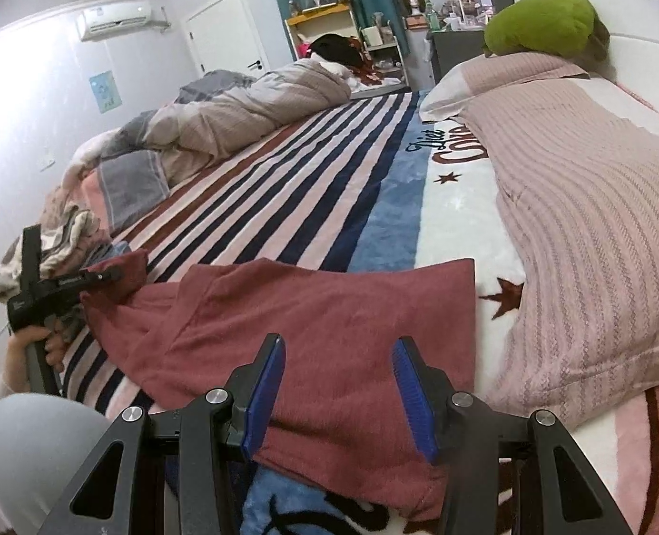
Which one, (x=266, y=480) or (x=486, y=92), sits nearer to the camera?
(x=266, y=480)

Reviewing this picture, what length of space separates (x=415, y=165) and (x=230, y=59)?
11.071ft

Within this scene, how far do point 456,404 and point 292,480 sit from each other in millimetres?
136

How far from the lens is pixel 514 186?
0.875 feet

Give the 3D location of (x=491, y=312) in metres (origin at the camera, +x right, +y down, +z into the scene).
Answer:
(0.125, 0.035, 0.201)

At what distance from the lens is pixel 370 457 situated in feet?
0.434

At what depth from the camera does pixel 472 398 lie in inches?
2.83

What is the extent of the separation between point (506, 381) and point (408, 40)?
302.1cm

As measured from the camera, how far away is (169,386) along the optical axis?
20.8cm

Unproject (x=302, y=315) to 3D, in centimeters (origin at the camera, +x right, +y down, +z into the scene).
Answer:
(-2.0, 3.6, 22.1)

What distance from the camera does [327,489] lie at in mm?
131

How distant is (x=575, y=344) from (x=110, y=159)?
1.092m

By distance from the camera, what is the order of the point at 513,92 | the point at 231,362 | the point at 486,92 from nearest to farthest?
the point at 231,362 → the point at 513,92 → the point at 486,92

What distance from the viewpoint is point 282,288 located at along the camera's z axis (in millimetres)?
260

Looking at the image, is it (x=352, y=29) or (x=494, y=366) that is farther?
(x=352, y=29)

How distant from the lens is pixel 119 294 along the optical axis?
341 millimetres

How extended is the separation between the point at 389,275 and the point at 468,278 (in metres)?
0.066

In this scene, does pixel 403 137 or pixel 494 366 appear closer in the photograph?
pixel 494 366

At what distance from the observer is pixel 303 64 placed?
97.3 cm

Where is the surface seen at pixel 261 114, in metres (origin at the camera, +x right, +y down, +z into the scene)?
(-0.242, -0.542, 0.921)

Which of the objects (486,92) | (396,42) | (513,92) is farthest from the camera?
(396,42)

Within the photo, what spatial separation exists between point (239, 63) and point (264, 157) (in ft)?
9.477

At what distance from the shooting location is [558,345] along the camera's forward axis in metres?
0.127
